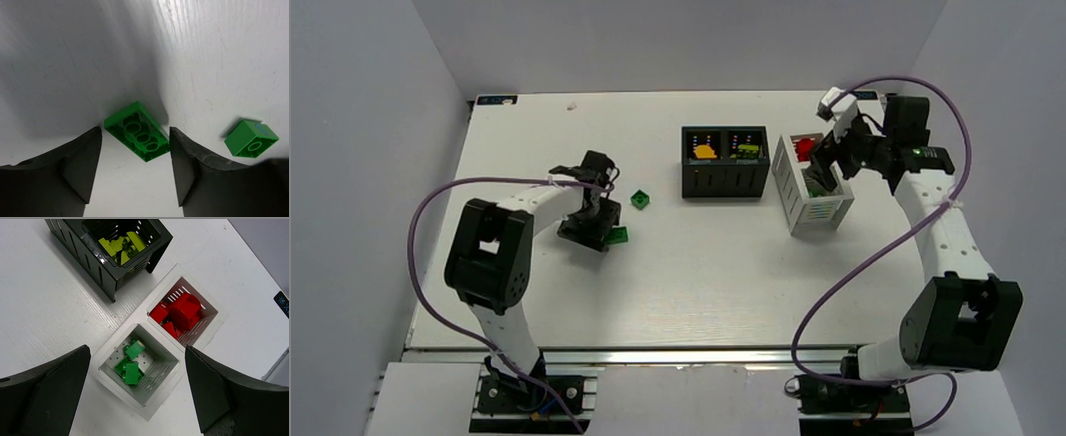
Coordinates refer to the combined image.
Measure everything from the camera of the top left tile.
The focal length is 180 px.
Question: Jaw opening for the small green brick @ (x=251, y=141)? I need it in cm. Roughly is fine. Spell it out.
Answer: Five centimetres

Question: What's the distance to the small green brick @ (x=251, y=141) from the camera position? I need it in cm. Roughly is fine. Spell it out.
Answer: Sixteen centimetres

